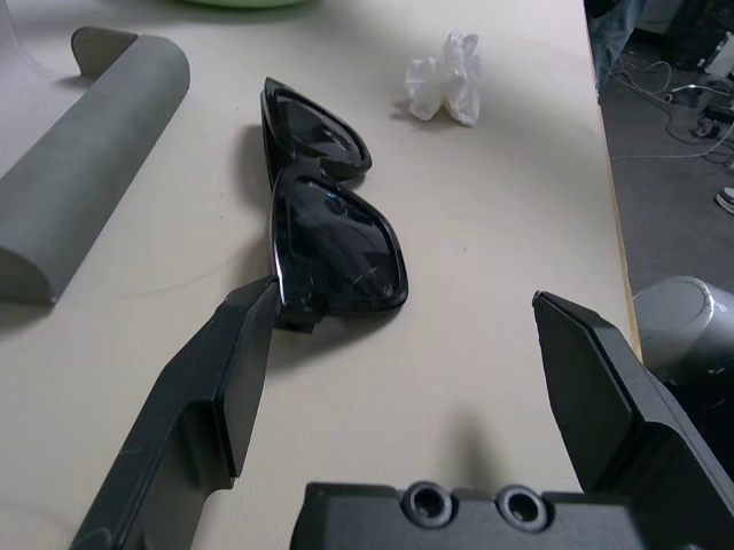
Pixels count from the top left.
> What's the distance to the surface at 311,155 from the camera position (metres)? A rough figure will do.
About 0.20 metres
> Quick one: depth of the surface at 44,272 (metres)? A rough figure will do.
About 0.13 metres
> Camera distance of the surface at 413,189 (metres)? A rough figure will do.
About 0.22 metres
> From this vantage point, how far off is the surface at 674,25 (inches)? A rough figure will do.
About 98 inches
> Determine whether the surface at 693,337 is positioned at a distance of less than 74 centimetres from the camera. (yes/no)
Yes
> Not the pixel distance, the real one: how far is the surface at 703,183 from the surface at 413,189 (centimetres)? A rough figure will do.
About 198 centimetres
